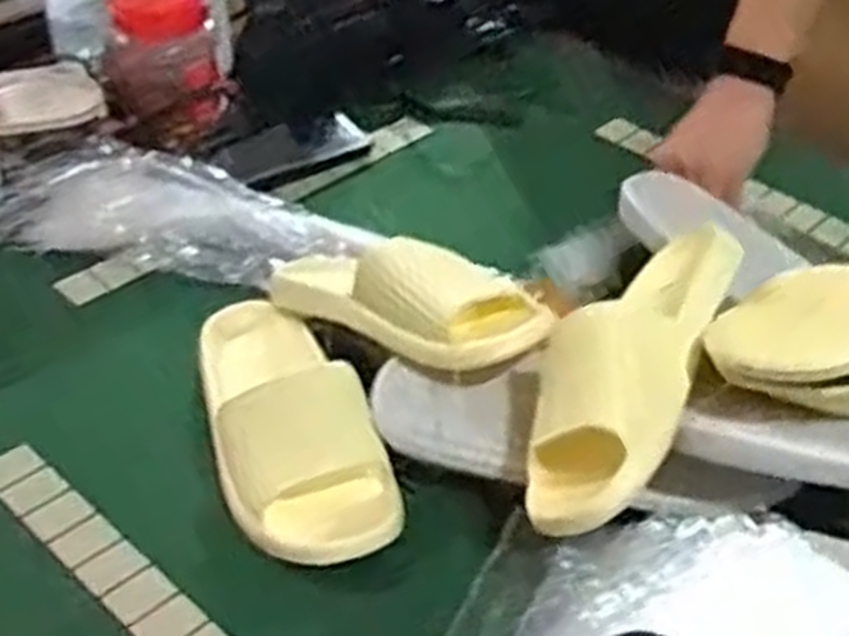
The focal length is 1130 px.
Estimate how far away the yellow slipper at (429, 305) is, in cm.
79.6
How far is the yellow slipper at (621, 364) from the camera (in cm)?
68.2
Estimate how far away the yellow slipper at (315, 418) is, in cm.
78.1
